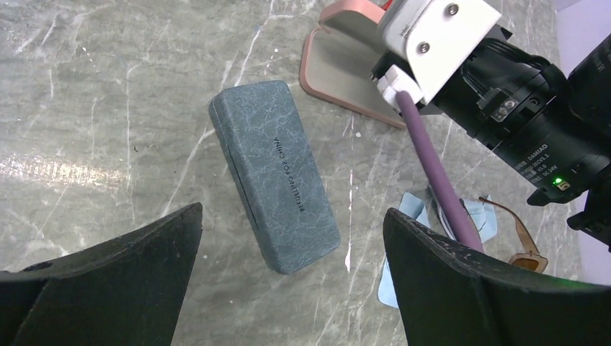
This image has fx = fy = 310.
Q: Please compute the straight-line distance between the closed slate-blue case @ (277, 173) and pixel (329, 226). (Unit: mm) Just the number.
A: 68
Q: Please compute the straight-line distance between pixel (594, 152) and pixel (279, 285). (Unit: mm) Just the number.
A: 248
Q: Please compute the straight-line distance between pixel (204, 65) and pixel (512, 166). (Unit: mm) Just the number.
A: 259
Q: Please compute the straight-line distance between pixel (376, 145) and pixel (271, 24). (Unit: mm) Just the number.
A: 175
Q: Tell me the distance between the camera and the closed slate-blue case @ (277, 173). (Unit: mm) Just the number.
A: 259
